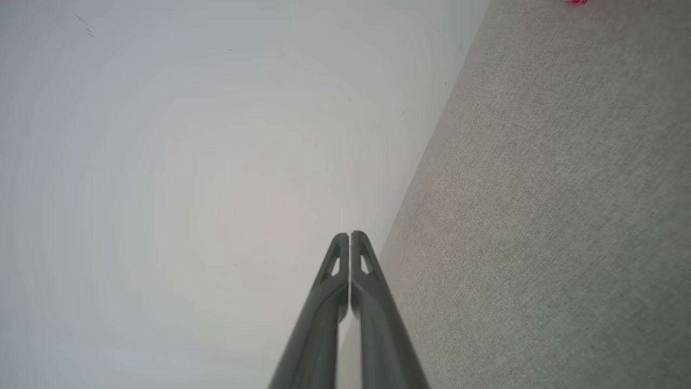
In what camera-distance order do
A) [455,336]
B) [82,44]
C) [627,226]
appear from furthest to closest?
[82,44] → [455,336] → [627,226]

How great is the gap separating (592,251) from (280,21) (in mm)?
517

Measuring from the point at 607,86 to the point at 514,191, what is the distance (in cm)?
7.9

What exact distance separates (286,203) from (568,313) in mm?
512

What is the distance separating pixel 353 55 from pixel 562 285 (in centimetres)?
47.9

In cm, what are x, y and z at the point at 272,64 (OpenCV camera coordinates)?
(-12.7, -26.1, 46.2)

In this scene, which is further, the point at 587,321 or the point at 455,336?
the point at 455,336

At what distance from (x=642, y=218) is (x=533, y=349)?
9.3cm

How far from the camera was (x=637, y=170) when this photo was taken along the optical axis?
123mm

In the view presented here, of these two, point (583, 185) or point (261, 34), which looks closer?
point (583, 185)

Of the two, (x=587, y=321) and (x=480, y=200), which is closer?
(x=587, y=321)

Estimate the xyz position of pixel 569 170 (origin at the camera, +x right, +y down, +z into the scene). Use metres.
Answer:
(0.134, -0.026, 0.157)

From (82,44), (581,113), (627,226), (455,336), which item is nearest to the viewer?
(627,226)

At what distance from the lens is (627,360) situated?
0.380 ft

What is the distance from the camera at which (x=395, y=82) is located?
1.713 feet

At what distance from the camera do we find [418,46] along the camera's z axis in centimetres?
50.8

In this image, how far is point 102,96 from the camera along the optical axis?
0.438 meters

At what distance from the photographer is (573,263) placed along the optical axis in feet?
0.479

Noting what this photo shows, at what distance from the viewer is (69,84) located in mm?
420

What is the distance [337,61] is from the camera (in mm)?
479

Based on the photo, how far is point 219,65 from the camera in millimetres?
448

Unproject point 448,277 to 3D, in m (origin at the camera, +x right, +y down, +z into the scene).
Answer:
(0.096, 0.059, 0.249)

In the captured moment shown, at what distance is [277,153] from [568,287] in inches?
19.32
